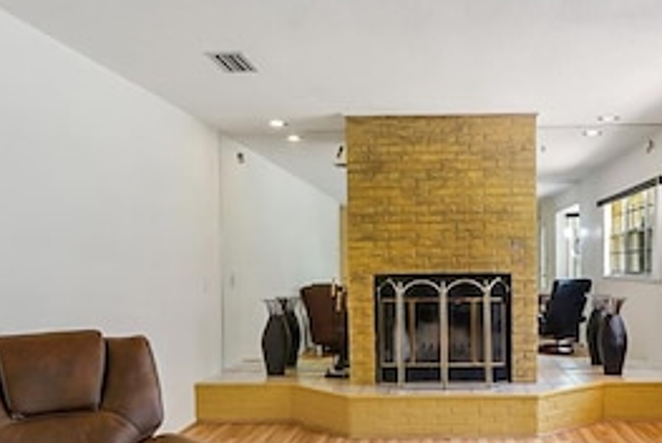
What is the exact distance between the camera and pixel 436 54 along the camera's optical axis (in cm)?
420

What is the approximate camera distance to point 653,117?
19.2 ft

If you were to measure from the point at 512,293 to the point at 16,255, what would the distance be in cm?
357

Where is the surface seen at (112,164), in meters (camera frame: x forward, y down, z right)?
(4.72, -0.32, -1.27)

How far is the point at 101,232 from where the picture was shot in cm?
454

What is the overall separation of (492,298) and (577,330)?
2998 mm

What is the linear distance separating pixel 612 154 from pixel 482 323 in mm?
3344

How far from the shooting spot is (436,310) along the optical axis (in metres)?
5.84

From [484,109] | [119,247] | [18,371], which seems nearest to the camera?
[18,371]

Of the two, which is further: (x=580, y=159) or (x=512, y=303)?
(x=580, y=159)

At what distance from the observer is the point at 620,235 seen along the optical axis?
824cm

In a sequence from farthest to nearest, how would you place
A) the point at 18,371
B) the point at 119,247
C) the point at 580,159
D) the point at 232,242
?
the point at 580,159, the point at 232,242, the point at 119,247, the point at 18,371

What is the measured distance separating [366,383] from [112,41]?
310cm

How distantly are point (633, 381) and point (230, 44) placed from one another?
3931mm

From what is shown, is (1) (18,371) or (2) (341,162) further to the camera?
(2) (341,162)

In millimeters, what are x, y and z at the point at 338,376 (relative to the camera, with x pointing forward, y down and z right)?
(6264, 1342, 93)

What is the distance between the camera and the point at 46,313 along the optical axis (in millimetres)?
3928

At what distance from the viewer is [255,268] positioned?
25.7 feet

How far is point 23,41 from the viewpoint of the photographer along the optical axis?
12.9 feet

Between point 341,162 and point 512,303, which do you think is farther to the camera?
point 341,162

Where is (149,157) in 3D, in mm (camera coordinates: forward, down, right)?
(5292, -410, -1175)

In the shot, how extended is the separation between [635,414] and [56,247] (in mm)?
4315

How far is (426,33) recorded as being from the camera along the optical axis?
12.6 feet
